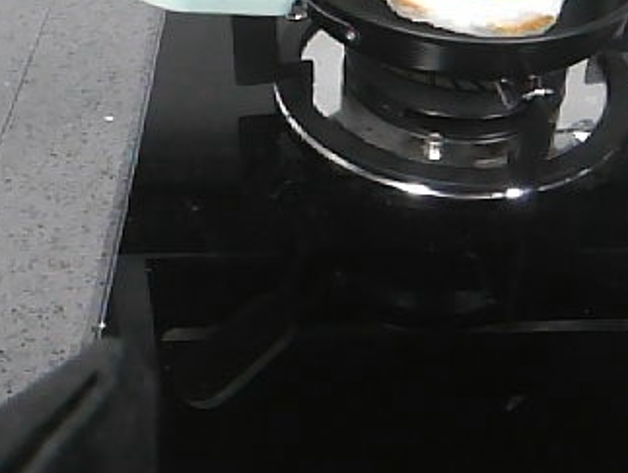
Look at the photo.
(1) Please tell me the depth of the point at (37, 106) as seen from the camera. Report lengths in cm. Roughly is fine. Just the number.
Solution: 46
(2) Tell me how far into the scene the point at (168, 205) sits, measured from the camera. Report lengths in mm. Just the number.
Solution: 408
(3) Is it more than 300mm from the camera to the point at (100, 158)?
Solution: Yep.
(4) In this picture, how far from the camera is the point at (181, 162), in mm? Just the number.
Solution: 429
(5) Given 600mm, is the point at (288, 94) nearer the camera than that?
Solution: Yep.
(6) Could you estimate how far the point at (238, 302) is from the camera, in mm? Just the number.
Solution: 368
